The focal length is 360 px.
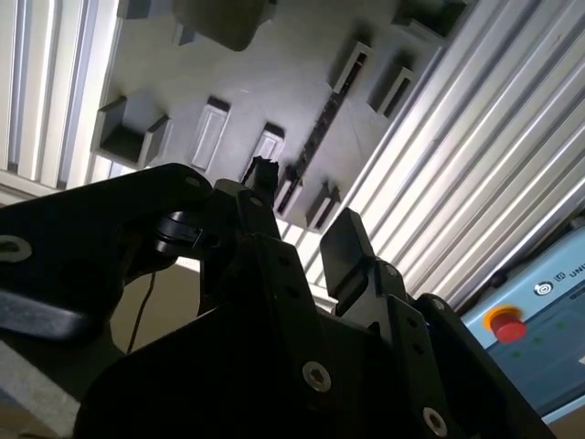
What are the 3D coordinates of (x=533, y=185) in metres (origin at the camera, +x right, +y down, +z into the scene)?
(0.218, -0.030, 0.322)

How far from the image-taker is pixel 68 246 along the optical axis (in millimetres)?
68

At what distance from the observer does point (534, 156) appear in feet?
1.011

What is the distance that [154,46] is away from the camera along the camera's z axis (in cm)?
25.4

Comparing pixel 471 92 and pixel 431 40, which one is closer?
pixel 431 40

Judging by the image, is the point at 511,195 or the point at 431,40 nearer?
the point at 431,40

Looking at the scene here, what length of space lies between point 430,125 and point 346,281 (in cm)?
21.4

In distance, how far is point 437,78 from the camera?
0.274m

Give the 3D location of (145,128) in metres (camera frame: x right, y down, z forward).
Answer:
(-0.115, -0.071, 0.285)

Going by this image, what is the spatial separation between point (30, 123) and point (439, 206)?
0.356 metres

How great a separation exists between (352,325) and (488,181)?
0.286 meters

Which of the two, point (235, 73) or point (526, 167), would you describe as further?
point (526, 167)

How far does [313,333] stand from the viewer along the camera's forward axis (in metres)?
0.072

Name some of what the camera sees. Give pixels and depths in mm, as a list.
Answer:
- red button (506, 322): 345 mm
- thin dark strip (317, 138): 275 mm

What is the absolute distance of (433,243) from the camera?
35.5cm

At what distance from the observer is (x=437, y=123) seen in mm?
293

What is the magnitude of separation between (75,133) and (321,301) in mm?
280

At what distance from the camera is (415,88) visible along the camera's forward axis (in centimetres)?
27.8
